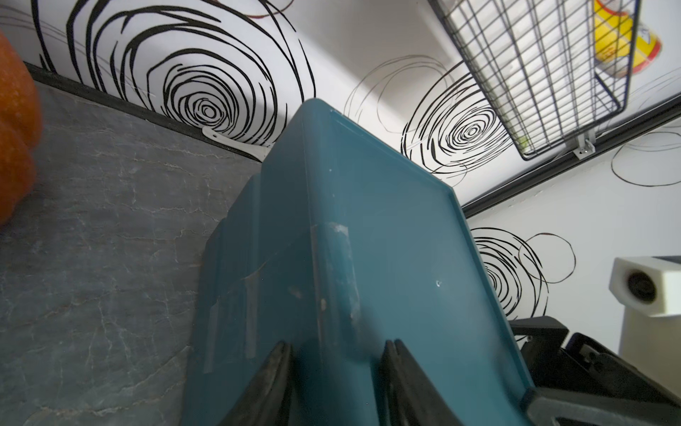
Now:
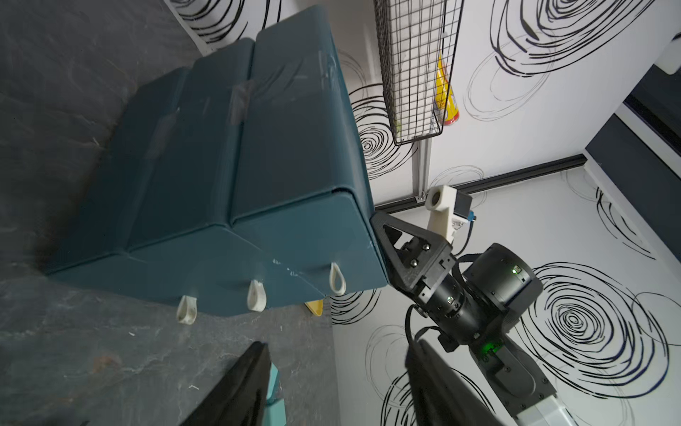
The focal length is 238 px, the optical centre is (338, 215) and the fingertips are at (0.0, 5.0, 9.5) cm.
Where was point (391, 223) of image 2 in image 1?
[568, 414]
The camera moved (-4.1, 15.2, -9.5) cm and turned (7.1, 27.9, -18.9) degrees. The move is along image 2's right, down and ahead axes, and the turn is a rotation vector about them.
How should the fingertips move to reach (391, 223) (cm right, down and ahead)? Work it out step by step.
Same point in image 1: (568, 414)
Lens distortion: small
Without the rotation = (568, 414) rotated by (-7.1, -27.9, 18.9) degrees = (357, 456)
Disparity in y = 456 - 223 = 233 px
Pixels from centre = 456 - 215 = 241 px
Depth = (focal length × move down - pixels from centre × move ahead) / disparity = (238 × 15.2 - 241 × (-9.5)) / 233 = (3617.6 - (-2289.5)) / 233 = 5907.1 / 233 = 25.4 cm
Right of the camera = (x - centre x) × depth / focal length = (391 - 338) × 25.4 / 238 = 5.7 cm
Down from the camera = (y - centre y) × depth / focal length = (223 - 215) × 25.4 / 238 = 0.9 cm
From the fingertips = (right, down, depth) - fingertips = (5.7, 0.9, 25.4) - (0.0, 5.0, 9.5) = (5.7, -4.1, 15.9) cm
If I closed now, would that point be between the fingertips? no
